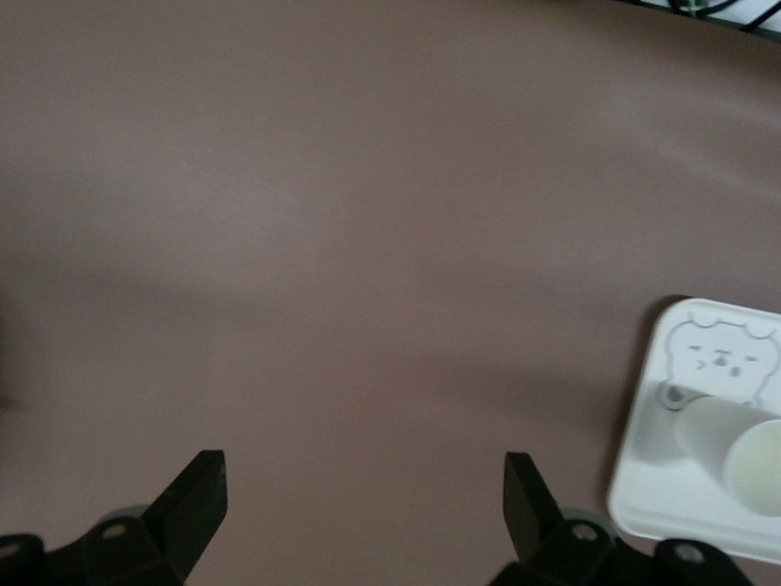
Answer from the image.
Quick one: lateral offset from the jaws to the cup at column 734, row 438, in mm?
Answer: right 260
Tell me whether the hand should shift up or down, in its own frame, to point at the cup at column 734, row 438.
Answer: down
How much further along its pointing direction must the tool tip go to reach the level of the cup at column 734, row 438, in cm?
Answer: 17.7
